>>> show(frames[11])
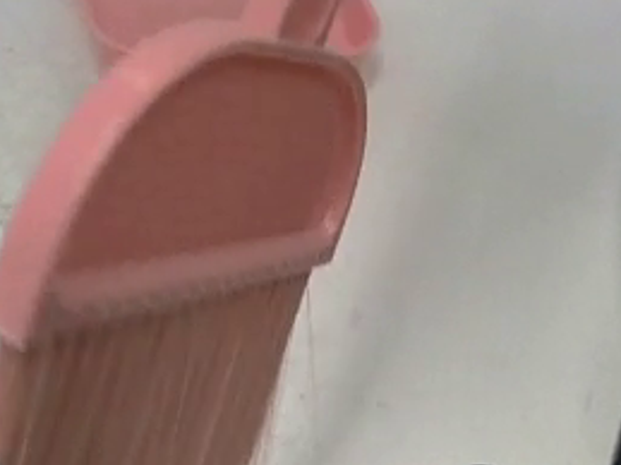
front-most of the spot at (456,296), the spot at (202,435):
The spot at (202,435).
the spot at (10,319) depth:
159mm.
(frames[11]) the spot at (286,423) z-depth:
395mm.
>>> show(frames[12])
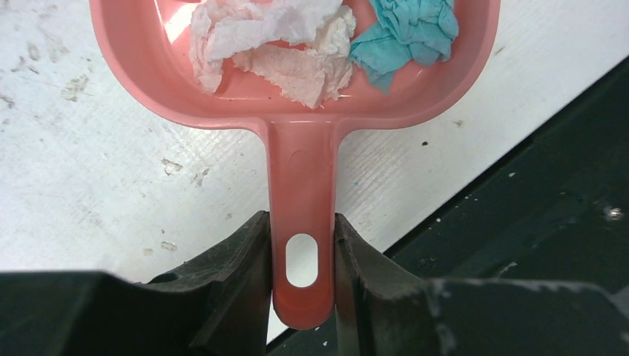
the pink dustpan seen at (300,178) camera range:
121mm.
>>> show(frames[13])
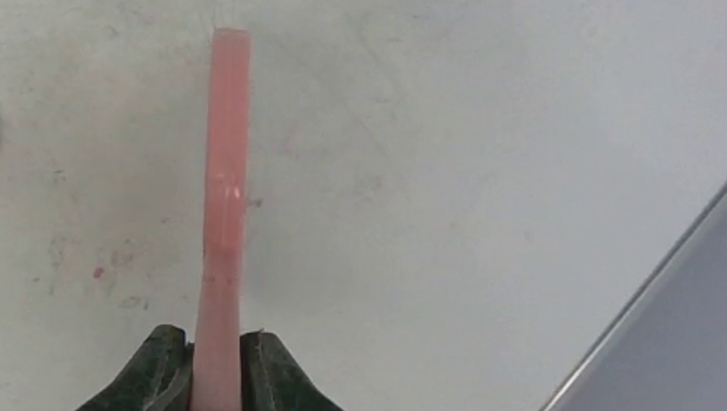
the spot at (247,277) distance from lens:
325mm.
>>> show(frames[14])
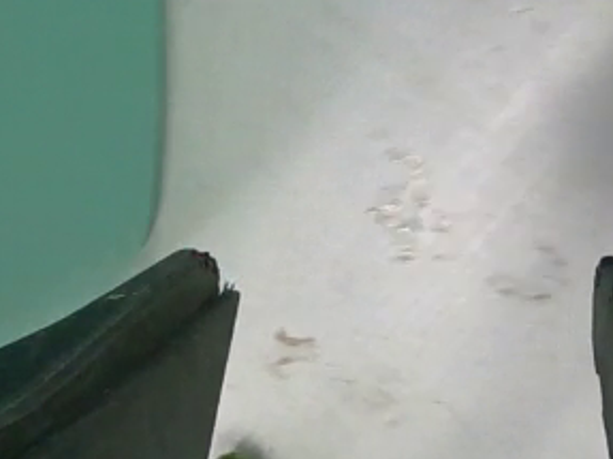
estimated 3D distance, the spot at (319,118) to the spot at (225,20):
47mm.
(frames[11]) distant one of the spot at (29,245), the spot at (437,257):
The spot at (437,257).
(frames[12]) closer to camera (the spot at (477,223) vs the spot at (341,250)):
The spot at (341,250).
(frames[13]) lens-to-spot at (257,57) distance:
300mm.
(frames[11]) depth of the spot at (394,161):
497mm.
